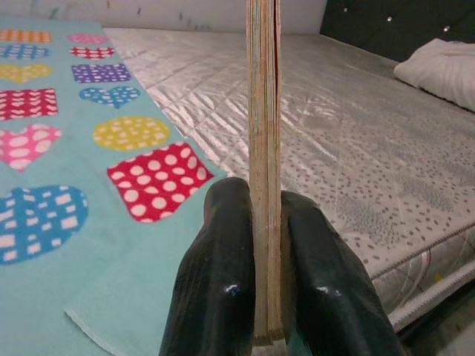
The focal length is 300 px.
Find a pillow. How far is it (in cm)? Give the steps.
Location: (439, 68)
Endpoints: (433, 93), (454, 42)
Size in pixels = sqrt((454 - 433)^2 + (93 - 42)^2) = 55 px
Real size: about 18.9 cm
Depth = focal length * real size / size in pixels = 300 * 18.9 / 55 = 103.1 cm
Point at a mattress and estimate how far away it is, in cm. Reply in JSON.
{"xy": [375, 148], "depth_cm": 63.1}
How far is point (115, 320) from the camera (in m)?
0.264
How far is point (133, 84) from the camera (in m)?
0.750
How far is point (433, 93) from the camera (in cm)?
107.5
